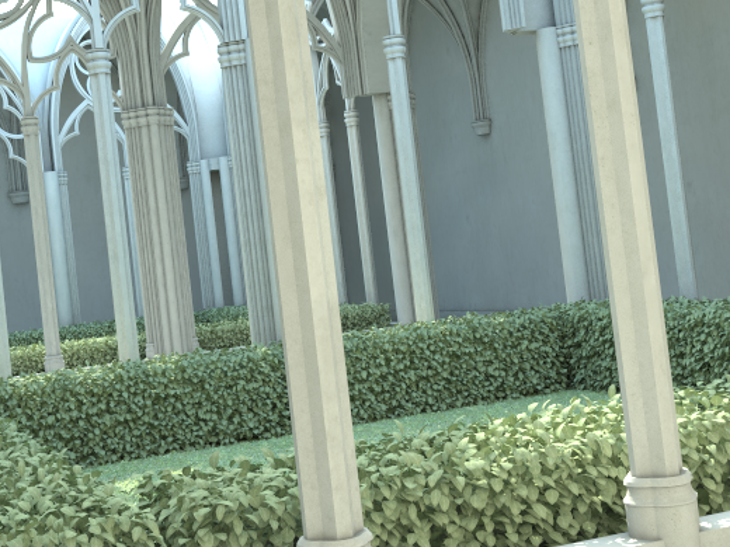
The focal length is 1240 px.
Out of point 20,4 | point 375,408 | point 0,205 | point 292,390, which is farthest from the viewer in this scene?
point 0,205

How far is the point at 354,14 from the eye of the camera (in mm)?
18397

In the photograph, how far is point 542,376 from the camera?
13.0m

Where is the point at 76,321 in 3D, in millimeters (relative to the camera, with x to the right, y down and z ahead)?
(-5878, 992, 25082)

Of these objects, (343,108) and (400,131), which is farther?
(343,108)

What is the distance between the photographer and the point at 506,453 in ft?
16.3

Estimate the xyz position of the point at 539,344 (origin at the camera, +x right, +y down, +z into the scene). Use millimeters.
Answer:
(1781, 719, 13031)

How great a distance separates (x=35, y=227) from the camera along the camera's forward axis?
1657 cm

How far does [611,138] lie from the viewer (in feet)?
15.1

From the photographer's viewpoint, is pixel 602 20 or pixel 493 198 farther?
pixel 493 198

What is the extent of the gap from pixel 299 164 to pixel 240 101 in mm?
8979

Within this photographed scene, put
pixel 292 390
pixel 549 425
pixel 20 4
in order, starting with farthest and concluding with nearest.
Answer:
pixel 20 4
pixel 549 425
pixel 292 390

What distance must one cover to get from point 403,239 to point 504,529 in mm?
13906

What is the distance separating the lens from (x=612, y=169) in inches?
182

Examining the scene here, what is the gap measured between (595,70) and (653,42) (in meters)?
8.86

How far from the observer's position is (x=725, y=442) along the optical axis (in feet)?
17.5

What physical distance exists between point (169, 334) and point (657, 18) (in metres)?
7.82

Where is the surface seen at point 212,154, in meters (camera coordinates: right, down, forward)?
(-3.28, -2.55, 26.55)

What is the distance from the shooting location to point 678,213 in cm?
1307

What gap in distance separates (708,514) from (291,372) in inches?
84.9

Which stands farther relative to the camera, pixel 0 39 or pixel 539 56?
pixel 0 39

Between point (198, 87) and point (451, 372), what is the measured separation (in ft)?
50.5

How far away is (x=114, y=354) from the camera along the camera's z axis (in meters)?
17.4
